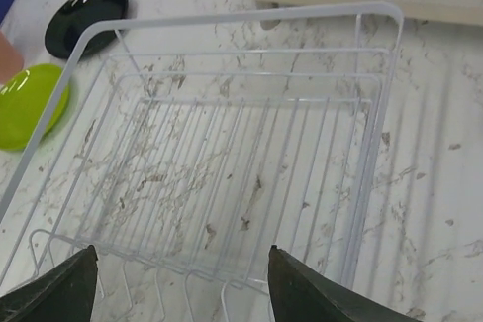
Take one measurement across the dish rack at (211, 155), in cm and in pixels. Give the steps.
Actual span: about 32.3 cm
Edges: (46, 107), (360, 242)
Apparent span = sqrt((360 - 46)^2 + (242 - 107)^2) = 342 px
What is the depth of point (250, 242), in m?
0.373
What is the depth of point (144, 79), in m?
0.503
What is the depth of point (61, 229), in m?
0.467
